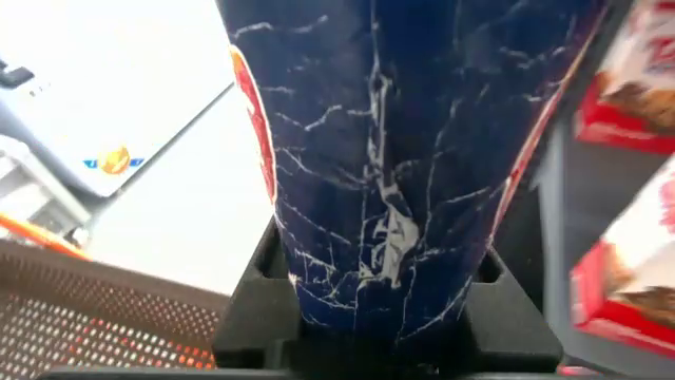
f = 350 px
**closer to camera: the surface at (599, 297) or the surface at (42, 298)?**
the surface at (599, 297)

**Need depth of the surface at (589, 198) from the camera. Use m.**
0.326 meters

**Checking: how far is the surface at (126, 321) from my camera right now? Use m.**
0.388 meters

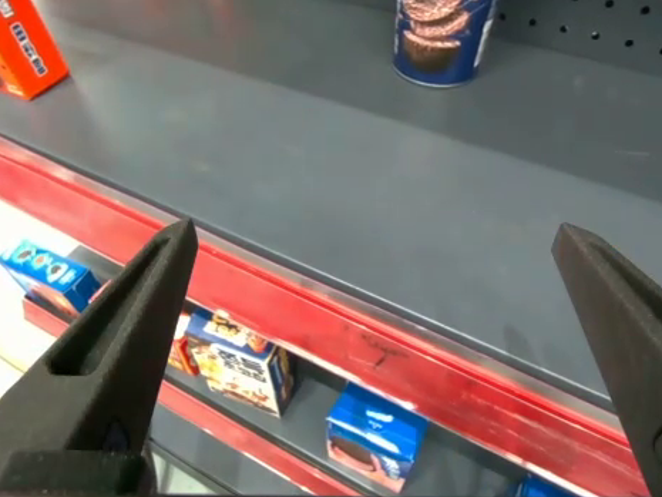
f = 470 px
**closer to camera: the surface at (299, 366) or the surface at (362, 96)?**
the surface at (362, 96)

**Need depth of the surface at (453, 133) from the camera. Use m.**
0.349 meters

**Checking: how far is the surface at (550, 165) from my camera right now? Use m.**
0.328 meters

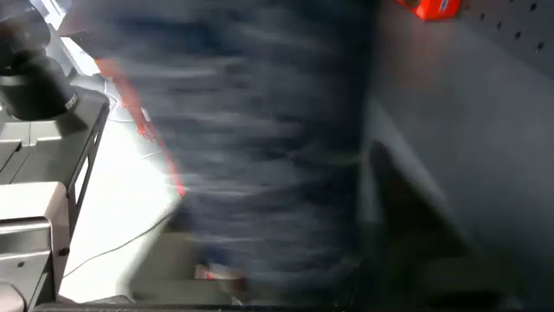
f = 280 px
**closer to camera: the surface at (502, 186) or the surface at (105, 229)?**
the surface at (502, 186)

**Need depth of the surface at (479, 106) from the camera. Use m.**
0.254 meters

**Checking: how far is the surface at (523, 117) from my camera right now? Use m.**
0.239 meters

